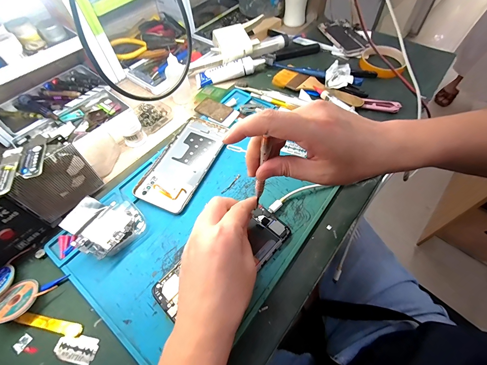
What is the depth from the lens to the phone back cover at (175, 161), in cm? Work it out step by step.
Opposite edges: (210, 121), (154, 205)
Physical span parallel to the image plane ≈ 14.8 cm
Span in pixels = √((210 - 154)² + (205 - 121)²) = 101 px
Focal length ≈ 250 px
Distance = focal length · physical span / span in pixels = 250 · 14.8 / 101 = 36.6 cm
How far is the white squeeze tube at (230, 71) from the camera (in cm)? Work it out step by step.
Opposite edges: (196, 82), (265, 60)
Physical span parallel to the image plane ≈ 13.8 cm
Span in pixels = √((265 - 196)² + (82 - 60)²) = 72 px
Distance = focal length · physical span / span in pixels = 250 · 13.8 / 72 = 47.9 cm
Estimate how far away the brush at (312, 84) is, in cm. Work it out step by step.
Opposite edges: (273, 76), (363, 101)
Physical span parallel to the image plane ≈ 17.1 cm
Span in pixels = √((363 - 273)² + (101 - 76)²) = 93 px
Distance = focal length · physical span / span in pixels = 250 · 17.1 / 93 = 46.0 cm
